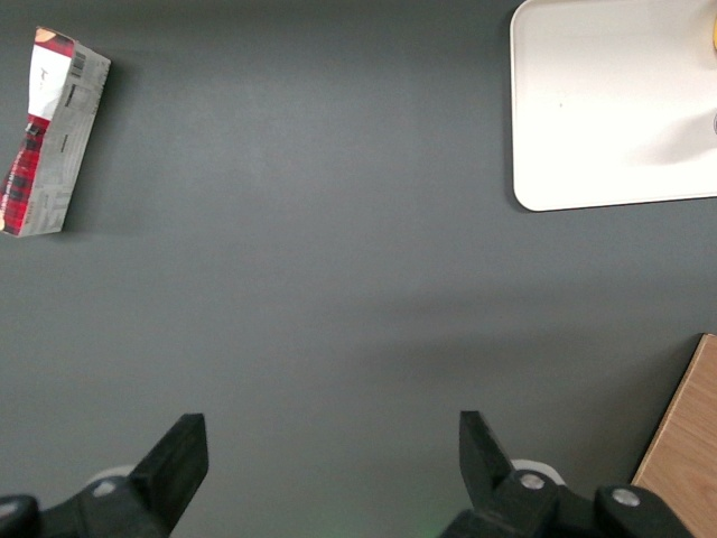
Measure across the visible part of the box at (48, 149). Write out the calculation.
Real span: about 23.6 cm
Edges: (29, 234), (75, 40)
Span in pixels = sqrt((75 - 29)^2 + (234 - 40)^2) = 199 px
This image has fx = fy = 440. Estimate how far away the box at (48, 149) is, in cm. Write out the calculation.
Depth = focal length * real span / span in pixels = 440 * 23.6 / 199 = 52.2 cm
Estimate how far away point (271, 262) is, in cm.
60.4
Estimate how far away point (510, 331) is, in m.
0.63
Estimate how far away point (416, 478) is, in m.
0.67
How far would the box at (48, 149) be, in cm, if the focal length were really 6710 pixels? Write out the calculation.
Depth = focal length * real span / span in pixels = 6710 * 23.6 / 199 = 795.8 cm
